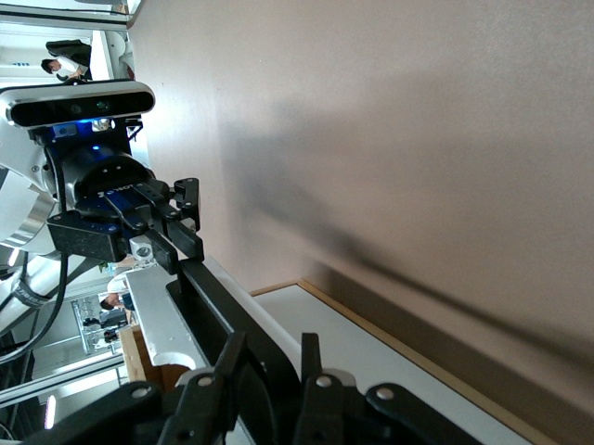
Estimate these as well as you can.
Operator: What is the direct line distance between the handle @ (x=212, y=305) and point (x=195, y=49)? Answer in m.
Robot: It's about 0.553 m.
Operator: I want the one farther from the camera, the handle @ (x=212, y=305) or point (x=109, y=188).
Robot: That's point (x=109, y=188).
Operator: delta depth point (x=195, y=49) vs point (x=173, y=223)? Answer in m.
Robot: 0.354 m, approximately.
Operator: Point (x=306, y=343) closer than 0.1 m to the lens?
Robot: No
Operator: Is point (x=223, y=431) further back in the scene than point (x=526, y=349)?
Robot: No
